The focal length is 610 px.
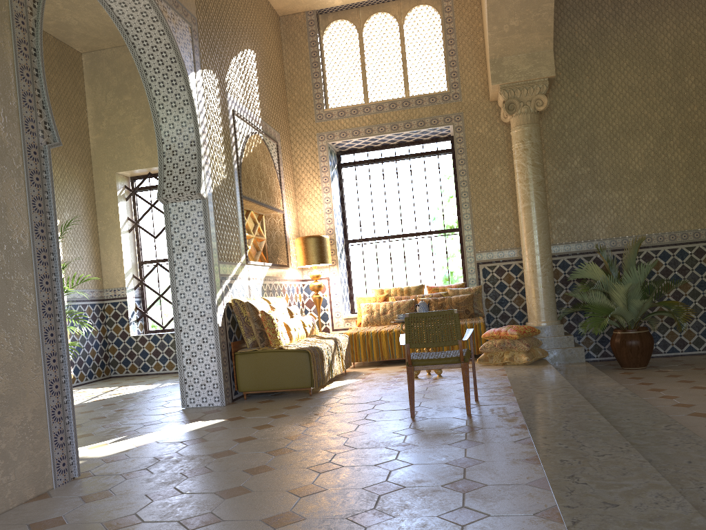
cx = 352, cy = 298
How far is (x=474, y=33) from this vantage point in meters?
13.1

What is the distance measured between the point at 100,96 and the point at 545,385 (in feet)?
41.1

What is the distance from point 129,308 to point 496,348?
899 cm

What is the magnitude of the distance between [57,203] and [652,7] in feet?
43.6

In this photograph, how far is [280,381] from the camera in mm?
9296

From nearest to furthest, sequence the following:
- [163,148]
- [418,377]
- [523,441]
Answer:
[523,441] → [163,148] → [418,377]

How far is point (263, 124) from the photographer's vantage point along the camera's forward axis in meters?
12.1

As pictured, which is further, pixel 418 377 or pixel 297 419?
pixel 418 377

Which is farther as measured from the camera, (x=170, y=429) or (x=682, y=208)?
(x=682, y=208)

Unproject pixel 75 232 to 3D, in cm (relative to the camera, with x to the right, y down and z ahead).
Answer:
(-641, -155, 1411)

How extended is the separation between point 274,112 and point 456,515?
1077 cm

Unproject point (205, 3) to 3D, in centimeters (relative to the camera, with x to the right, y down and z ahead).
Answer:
(-236, -470, 973)

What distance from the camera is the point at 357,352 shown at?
12421mm

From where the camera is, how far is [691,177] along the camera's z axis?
40.6 ft

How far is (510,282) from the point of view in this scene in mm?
13113

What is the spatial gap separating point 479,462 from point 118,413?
6.36 m

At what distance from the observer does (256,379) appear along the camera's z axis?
9.37 metres

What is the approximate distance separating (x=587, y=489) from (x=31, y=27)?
6.14 m

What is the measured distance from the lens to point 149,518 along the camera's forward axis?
4.37m

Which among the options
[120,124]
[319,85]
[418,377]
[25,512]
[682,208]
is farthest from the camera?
[120,124]

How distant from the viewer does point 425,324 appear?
7.07 m

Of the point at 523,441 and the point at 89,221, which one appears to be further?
the point at 89,221

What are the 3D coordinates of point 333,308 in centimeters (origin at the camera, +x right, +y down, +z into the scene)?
(-45, 20, 1387)
